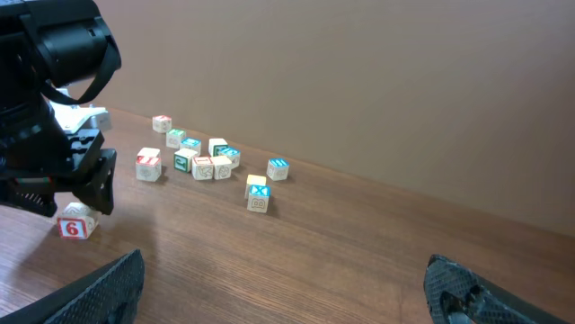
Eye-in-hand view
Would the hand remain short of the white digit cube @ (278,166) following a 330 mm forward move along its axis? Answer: Yep
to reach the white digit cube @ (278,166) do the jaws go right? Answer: Nope
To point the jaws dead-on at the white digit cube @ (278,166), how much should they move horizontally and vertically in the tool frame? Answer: 14 mm left; 162 mm down
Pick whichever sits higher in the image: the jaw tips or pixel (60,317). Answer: The jaw tips
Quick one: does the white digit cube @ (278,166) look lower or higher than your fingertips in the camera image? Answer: Higher
